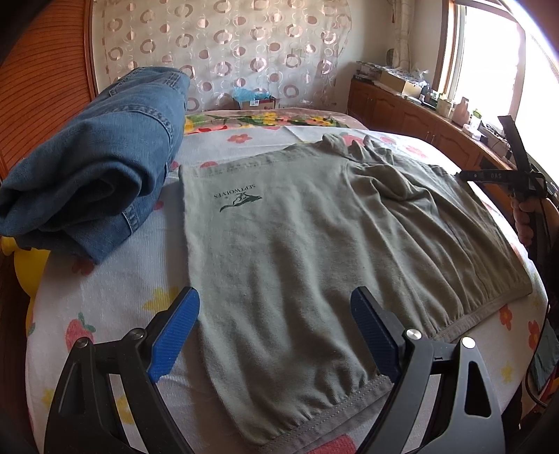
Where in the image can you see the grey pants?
(297, 251)
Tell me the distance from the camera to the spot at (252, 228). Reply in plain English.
It's about 17.0 cm away.
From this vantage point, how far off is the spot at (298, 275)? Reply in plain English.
Maybe 13.8 cm.
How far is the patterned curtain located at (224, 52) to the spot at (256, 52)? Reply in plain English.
About 27.8 cm.
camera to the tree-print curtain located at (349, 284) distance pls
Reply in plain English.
I can't see the tree-print curtain here.
